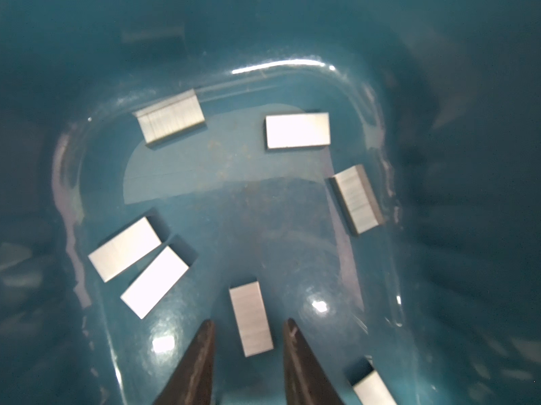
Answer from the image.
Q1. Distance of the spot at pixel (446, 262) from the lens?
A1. Approximately 3.5in.

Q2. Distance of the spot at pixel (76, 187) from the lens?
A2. Approximately 3.4in.

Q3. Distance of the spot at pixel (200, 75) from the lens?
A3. Approximately 3.7in.

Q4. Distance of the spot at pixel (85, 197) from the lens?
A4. Approximately 3.4in.

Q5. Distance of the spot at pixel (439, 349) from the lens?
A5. Approximately 3.8in.

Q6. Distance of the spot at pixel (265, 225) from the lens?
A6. Approximately 3.9in.

